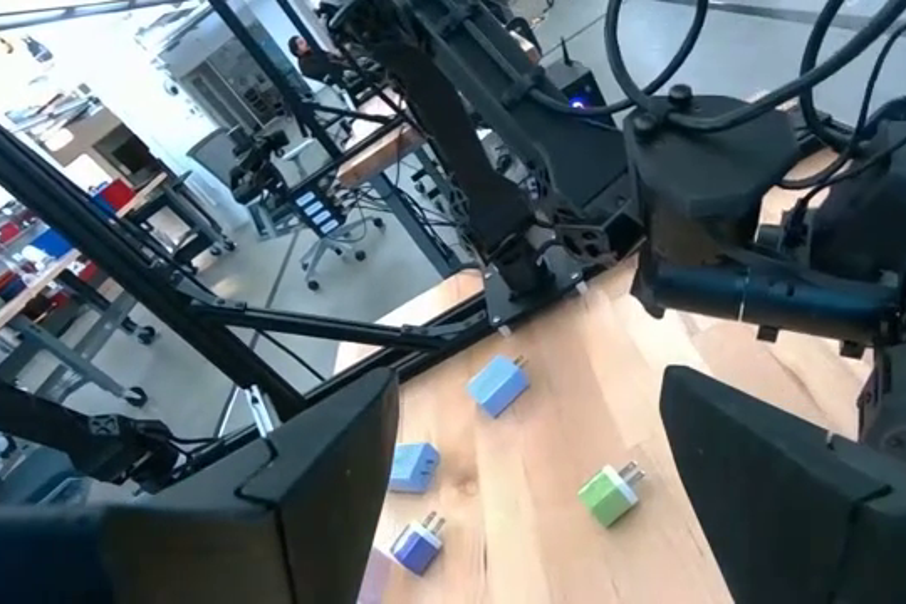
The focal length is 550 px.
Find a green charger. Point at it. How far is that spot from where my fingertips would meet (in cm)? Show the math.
Where the fingertips would meet: at (539, 391), depth: about 10.9 cm
Green charger: at (609, 495), depth: about 40.6 cm
Forward = object depth - fingertip depth = 40.6 - 10.9 = 29.7 cm
Right of the fingertips: about 8.1 cm
Down from the fingertips: about 12.8 cm
Total distance = sqrt(forward^2 + right^2 + down^2) = sqrt(29.7^2 + 8.1^2 + 12.8^2) = 33.3 cm
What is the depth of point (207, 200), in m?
5.136
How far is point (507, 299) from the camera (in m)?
0.677
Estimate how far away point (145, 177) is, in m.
4.973
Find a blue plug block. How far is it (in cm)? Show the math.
Location: (500, 383)
Opposite edges: (477, 403), (519, 365)
Size in the image = sqrt((519 - 477)^2 + (403 - 365)^2) = 57 px
True size: about 5.9 cm
Distance from the camera = focal length * true size / size in the image = 550 * 5.9 / 57 = 56.9 cm
